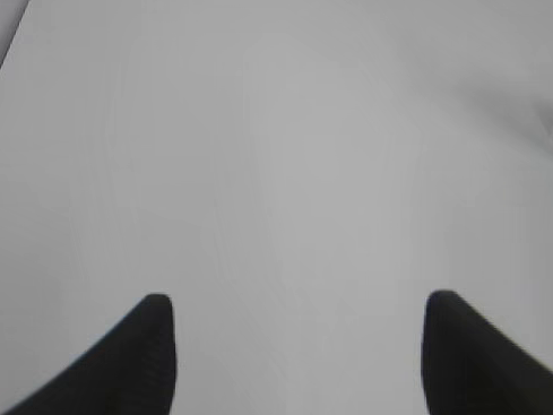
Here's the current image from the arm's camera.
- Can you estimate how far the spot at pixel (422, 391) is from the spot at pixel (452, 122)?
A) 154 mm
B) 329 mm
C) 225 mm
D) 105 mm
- C
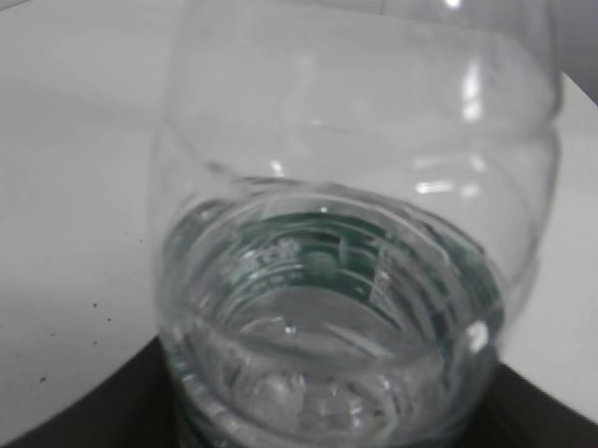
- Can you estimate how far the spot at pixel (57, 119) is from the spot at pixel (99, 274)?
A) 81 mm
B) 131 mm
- B
